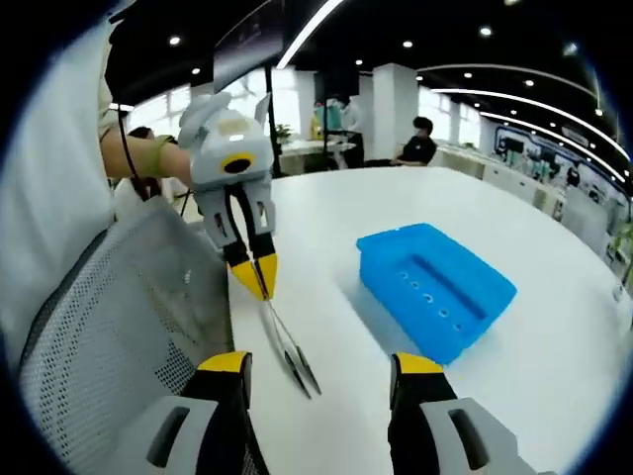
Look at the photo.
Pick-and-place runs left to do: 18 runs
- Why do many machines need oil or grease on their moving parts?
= Oil or grease cuts down friction, so the parts wear more slowly and run cooler.
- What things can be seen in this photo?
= There is a white table with a plastic bin on it, a pair of tweezers, two grippers, a grey mesh object, and people in an office in the background.
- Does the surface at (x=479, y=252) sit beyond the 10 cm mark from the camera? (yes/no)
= yes
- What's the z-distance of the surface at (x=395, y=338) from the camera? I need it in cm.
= 18.3
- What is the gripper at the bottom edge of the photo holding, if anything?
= It isn't holding anything; its two jaws are apart with nothing between them.
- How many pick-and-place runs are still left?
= 18 runs
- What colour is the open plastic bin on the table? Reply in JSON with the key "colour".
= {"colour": "blue"}
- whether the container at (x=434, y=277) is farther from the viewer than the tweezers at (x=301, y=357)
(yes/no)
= yes
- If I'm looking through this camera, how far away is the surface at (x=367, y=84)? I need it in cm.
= 322.9
